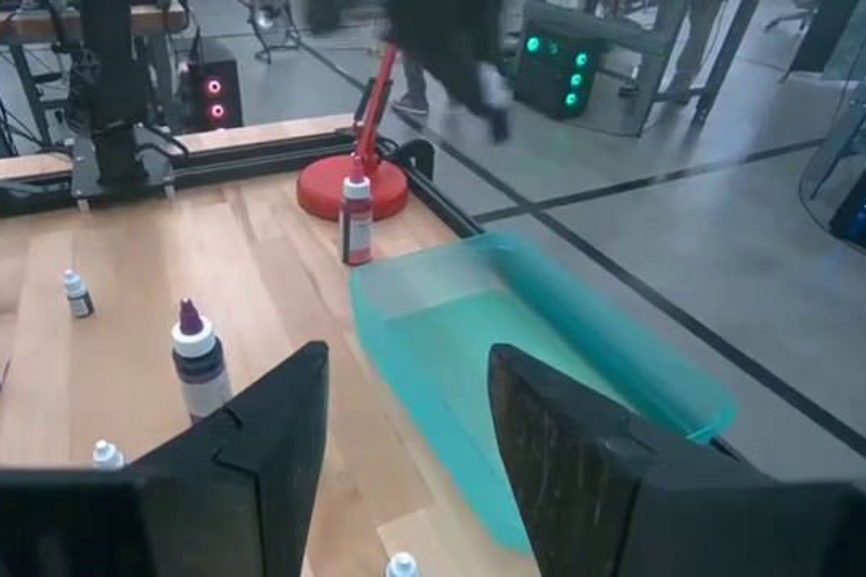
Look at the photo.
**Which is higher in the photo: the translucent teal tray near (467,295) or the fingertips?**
the translucent teal tray near (467,295)

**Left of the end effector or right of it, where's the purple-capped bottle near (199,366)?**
left

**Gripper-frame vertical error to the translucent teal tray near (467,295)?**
0.141 m down

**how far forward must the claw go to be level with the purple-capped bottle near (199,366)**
0.220 m

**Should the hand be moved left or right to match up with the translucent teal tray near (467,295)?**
right

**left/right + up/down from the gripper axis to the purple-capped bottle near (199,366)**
0.121 m left / 0.121 m down

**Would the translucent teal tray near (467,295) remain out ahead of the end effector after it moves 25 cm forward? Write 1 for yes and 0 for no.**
1

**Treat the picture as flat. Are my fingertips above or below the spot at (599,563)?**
above

